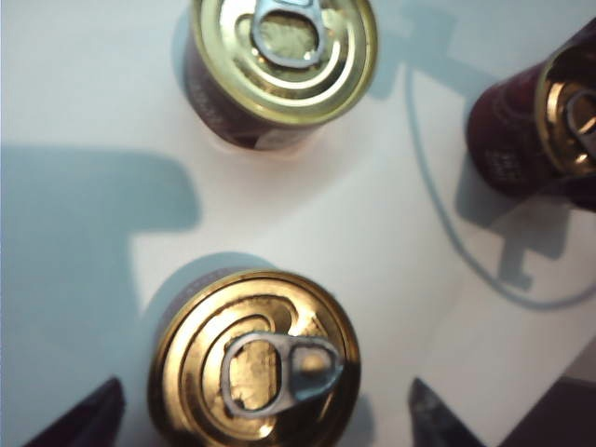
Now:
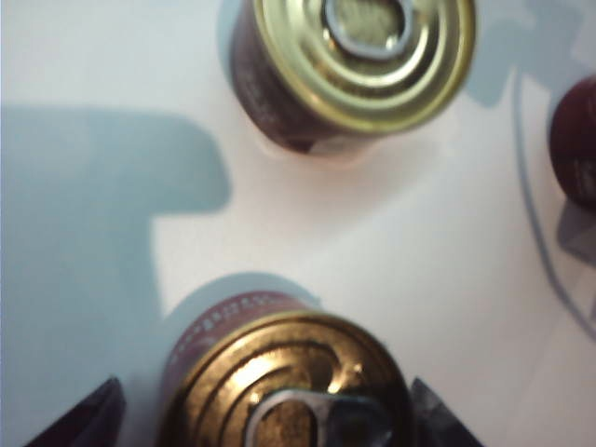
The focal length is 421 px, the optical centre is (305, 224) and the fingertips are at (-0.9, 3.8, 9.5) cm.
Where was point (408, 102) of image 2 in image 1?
[327, 100]
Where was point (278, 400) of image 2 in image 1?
[247, 340]
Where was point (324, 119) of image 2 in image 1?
[259, 117]
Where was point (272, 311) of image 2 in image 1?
[239, 273]
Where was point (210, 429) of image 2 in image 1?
[193, 366]
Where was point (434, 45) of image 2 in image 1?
[345, 54]
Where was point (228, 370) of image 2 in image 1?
[205, 318]
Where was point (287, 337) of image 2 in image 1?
[252, 291]
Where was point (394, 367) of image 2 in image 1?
[342, 313]
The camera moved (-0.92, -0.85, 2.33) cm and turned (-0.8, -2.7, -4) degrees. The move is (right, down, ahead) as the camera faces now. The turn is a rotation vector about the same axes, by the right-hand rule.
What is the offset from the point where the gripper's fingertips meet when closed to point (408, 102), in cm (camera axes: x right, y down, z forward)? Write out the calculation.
Match in image 1: (327, 100)
Lens distortion: small
Without the rotation = (327, 100) rotated by (0.8, 2.7, 4) degrees = (356, 96)
Shift in x = 356 - 408 = -52 px
Pixels from centre = 356 - 305 = 51 px
Depth = (focal length * move right - pixels from centre * move ahead) / shift = (421 * (-0.92) - 51 * 2.33) / (-52) = (-387.32 - 118.83) / (-52) = -506.15 / (-52) = 9.7 cm
Right of the camera = (x - centre x) * depth / focal length = (408 - 305) * 9.7 / 421 = 2.4 cm
Down from the camera = (y - centre y) * depth / focal length = (102 - 224) * 9.7 / 421 = -2.8 cm
From the fingertips = (right, down, depth) - fingertips = (2.4, -2.8, 9.7) - (-0.9, 3.8, 9.5) = (3.3, -6.6, 0.2) cm
Would closing now pinch that exact spot? no
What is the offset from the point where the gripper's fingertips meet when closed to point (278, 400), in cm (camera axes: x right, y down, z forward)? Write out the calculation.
Match in image 1: (247, 340)
Lens distortion: small
Without the rotation = (247, 340) rotated by (0.8, 2.7, 4) degrees = (260, 329)
Shift in y = 329 - 400 = -71 px
Pixels from centre = 329 - 224 = 105 px
Depth = (focal length * move down - pixels from centre * move ahead) / shift = (421 * (-0.85) - 105 * 2.33) / (-71) = (-357.85 - 244.65) / (-71) = -602.5 / (-71) = 8.5 cm
Right of the camera = (x - centre x) * depth / focal length = (278 - 305) * 8.5 / 421 = -0.5 cm
Down from the camera = (y - centre y) * depth / focal length = (400 - 224) * 8.5 / 421 = 3.6 cm
From the fingertips = (right, down, depth) - fingertips = (-0.5, 3.6, 8.5) - (-0.9, 3.8, 9.5) = (0.4, -0.2, -1.0) cm
Would closing now pinch that exact spot? yes
